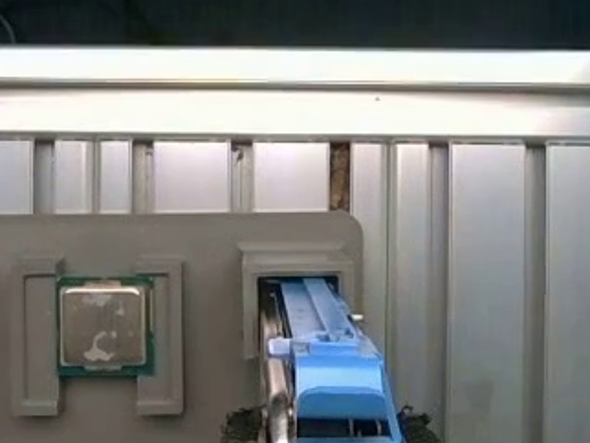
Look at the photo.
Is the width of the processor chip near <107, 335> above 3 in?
No.
